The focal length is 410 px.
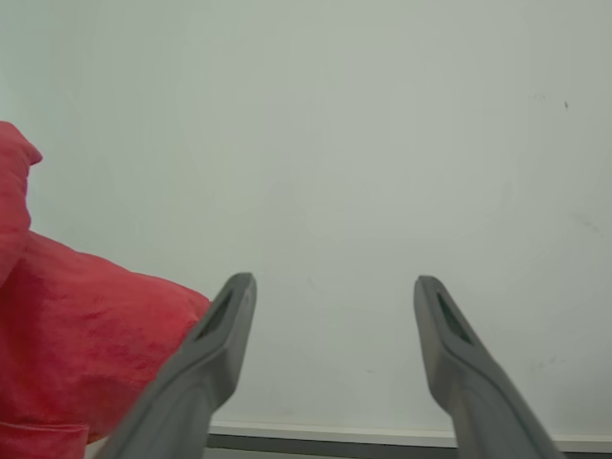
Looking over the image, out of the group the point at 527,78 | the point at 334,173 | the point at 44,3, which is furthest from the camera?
the point at 44,3

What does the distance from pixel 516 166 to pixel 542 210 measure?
0.236ft

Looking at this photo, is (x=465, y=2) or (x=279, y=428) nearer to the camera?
(x=465, y=2)

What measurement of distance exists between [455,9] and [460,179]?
0.218 meters

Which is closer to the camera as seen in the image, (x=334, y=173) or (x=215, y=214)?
(x=334, y=173)

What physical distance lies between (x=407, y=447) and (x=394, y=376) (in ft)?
0.510

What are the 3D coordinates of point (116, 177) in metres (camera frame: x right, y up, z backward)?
(-0.348, 0.095, -0.780)

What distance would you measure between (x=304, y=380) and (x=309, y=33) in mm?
593

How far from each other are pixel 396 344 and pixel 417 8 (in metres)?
0.507

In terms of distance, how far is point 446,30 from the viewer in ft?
1.742

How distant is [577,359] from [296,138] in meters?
0.555

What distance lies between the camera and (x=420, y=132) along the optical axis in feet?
1.885

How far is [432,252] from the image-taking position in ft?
2.007

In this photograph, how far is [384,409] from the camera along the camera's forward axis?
721 millimetres

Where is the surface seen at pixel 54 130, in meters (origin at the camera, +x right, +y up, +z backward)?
(-0.470, 0.183, -0.799)

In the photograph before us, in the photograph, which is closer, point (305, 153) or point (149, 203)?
point (305, 153)

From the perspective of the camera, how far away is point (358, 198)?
632 mm

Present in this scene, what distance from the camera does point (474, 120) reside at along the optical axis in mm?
546

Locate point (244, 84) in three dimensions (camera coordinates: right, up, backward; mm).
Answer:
(-95, 222, -649)

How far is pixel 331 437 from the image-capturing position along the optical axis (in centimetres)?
76.3

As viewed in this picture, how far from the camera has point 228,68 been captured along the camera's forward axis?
650 mm

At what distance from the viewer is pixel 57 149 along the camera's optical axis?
2.654 feet

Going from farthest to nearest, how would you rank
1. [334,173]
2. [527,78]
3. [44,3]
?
1. [44,3]
2. [334,173]
3. [527,78]
